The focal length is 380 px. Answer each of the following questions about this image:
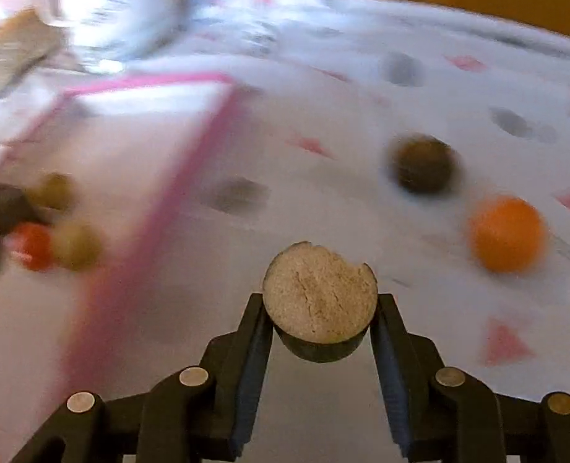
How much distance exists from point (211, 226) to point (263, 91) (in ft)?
0.478

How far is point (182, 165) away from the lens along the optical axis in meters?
0.210

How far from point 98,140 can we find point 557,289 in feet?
1.137

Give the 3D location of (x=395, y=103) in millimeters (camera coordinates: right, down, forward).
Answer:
(86, -100, 277)

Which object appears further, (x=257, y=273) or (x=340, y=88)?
(x=340, y=88)

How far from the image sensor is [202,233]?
210 mm

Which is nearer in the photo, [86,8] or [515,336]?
[515,336]

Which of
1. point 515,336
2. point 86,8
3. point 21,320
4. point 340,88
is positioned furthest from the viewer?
point 86,8

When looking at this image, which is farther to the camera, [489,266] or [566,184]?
[566,184]

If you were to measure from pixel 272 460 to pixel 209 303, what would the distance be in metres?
0.081

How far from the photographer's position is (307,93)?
0.955 feet

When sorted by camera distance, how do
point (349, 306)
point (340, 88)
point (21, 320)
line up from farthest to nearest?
point (340, 88)
point (21, 320)
point (349, 306)

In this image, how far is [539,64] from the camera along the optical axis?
0.297 meters

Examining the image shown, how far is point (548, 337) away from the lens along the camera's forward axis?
14.7cm

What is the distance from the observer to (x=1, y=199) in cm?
20.2

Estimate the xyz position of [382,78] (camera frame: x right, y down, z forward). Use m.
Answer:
(0.081, -0.129, 0.298)

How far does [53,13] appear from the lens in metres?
0.410

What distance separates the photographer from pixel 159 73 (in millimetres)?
342

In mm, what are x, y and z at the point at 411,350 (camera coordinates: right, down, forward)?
(30, 30, 86)

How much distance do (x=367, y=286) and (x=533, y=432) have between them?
62mm

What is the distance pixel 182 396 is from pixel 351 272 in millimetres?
60

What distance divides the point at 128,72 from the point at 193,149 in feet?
0.711

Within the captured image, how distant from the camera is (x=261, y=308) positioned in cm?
10.9
